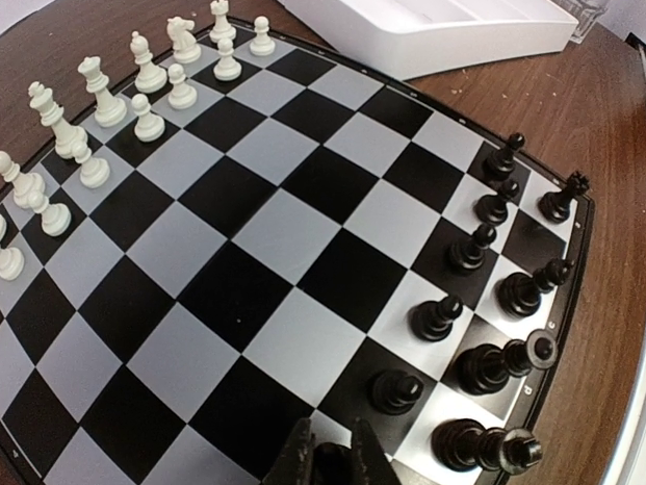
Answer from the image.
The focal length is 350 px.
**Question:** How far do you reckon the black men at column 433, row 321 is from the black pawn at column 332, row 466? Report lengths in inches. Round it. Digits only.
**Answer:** 2

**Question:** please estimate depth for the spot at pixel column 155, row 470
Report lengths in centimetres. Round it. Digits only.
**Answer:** 9

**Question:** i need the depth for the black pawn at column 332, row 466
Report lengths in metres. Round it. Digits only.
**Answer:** 0.09

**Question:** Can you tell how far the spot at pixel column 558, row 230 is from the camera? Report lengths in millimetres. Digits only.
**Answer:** 148

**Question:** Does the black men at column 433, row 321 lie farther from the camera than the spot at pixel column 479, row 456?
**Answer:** yes

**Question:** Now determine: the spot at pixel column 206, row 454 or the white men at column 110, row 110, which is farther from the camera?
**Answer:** white men at column 110, row 110

